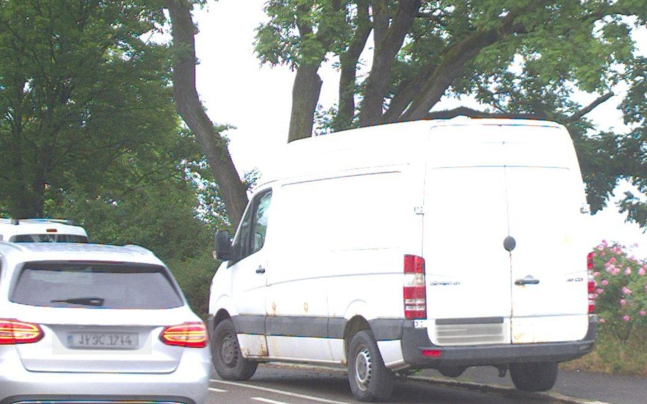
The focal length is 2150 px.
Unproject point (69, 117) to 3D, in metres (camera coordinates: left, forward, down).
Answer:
(4.36, 36.99, -1.44)

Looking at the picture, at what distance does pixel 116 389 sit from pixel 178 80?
83.8 ft

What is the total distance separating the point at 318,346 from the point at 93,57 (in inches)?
610

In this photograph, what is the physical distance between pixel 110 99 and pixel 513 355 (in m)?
20.0

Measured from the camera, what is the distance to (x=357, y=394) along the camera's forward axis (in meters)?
20.7

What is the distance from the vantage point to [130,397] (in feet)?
47.0

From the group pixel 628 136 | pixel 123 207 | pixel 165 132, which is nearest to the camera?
pixel 628 136

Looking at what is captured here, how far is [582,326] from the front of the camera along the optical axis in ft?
64.7

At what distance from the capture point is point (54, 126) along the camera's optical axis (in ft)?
125

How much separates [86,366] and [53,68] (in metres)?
23.2

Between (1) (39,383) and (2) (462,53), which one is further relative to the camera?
(2) (462,53)

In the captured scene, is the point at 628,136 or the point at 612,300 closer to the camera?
the point at 612,300

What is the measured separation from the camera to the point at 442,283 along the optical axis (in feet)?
62.9

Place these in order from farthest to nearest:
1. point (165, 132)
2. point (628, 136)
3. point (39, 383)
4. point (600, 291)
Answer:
point (165, 132) > point (628, 136) > point (600, 291) > point (39, 383)

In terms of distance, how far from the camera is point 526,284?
19.5 m

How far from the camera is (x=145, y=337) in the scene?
1445 cm

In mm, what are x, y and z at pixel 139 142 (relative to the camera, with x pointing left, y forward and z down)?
(3510, 41067, -1131)

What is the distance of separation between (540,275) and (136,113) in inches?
776

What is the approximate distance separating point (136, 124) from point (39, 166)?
1888 mm

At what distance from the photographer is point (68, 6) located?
37.1m

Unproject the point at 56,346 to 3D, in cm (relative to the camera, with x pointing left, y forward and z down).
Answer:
(178, 1432, 96)

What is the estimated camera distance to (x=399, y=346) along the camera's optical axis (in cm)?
1975

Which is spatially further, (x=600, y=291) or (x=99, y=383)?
(x=600, y=291)
